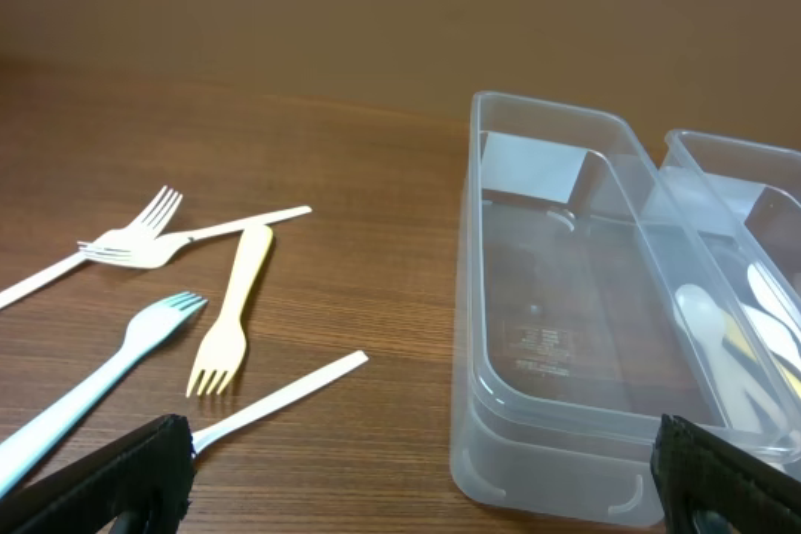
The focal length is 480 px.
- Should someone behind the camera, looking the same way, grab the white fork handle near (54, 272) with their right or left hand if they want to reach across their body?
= right
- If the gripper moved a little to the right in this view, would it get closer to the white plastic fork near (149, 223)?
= no
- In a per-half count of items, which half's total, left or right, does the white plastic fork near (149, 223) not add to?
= right
